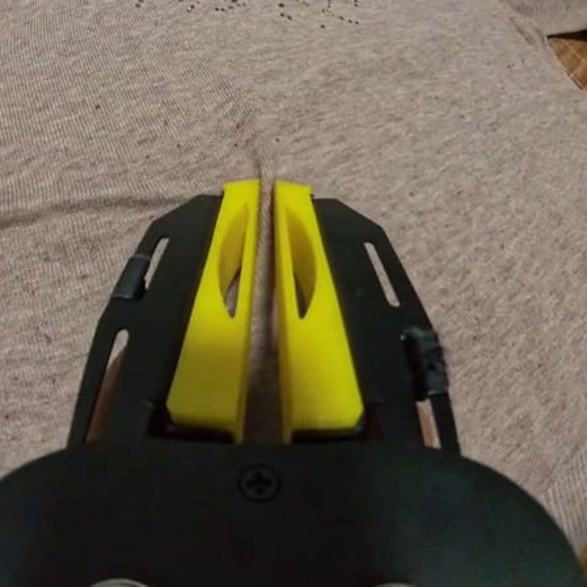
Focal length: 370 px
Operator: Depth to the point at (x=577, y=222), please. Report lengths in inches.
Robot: 11.2
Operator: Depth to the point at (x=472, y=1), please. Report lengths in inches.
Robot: 12.3
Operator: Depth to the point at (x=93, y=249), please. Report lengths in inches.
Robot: 7.0
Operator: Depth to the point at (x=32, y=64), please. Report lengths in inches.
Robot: 6.9
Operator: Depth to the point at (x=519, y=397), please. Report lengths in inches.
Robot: 9.3
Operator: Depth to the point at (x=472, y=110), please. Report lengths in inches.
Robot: 10.7
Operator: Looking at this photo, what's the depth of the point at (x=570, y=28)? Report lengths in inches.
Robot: 14.2
